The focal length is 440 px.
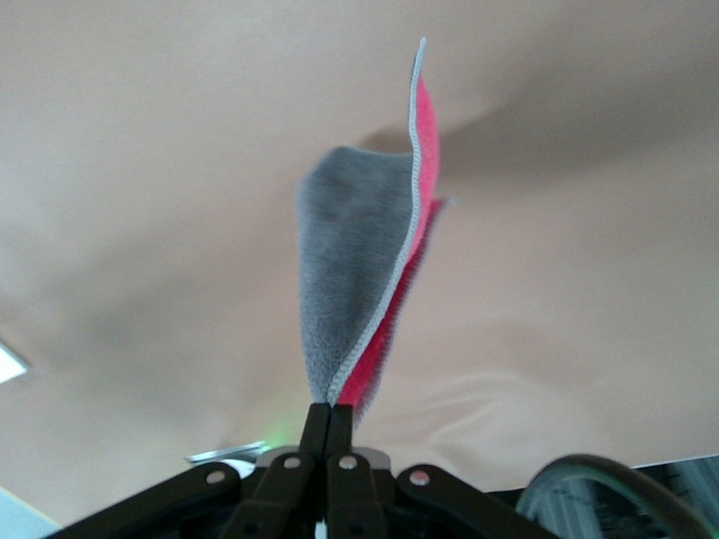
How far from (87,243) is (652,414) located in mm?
884

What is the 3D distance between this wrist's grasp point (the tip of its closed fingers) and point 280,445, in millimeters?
732

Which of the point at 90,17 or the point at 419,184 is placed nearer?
the point at 419,184

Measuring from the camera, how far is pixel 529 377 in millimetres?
655

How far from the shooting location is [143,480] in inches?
38.11

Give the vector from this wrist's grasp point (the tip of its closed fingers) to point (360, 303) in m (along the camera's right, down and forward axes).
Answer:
(0.010, -0.046, 0.020)

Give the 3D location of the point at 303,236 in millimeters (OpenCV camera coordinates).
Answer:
(-34, -20, 251)

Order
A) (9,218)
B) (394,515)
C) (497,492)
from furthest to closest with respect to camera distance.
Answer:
(497,492) > (9,218) > (394,515)

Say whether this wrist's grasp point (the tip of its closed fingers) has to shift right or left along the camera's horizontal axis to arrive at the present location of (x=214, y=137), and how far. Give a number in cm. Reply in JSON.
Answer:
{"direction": "left", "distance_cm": 16.4}

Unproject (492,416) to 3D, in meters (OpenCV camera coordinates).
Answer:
(0.213, 0.237, 0.709)

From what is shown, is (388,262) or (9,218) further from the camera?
(9,218)

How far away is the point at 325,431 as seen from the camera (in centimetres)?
13.6

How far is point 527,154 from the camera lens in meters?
0.48

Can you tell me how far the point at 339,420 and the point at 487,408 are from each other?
2.033 ft

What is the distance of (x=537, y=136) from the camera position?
1.527 ft

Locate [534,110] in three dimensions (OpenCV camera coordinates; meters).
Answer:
(0.179, -0.168, 0.451)

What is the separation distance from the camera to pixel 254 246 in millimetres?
588

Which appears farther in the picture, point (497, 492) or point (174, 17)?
point (497, 492)

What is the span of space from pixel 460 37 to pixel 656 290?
39.5cm

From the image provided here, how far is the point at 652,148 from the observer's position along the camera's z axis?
45.7cm

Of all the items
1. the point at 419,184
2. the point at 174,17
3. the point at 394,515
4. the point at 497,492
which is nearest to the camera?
the point at 394,515

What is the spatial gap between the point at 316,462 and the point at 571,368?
61.0 cm

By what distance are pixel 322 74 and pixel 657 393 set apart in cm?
64.4

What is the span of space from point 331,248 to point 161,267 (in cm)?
49.0

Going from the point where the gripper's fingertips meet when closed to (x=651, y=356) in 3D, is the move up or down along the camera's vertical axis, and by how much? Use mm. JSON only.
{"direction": "down", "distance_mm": 60}

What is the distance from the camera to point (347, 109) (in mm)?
475

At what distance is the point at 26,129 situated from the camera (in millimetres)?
536
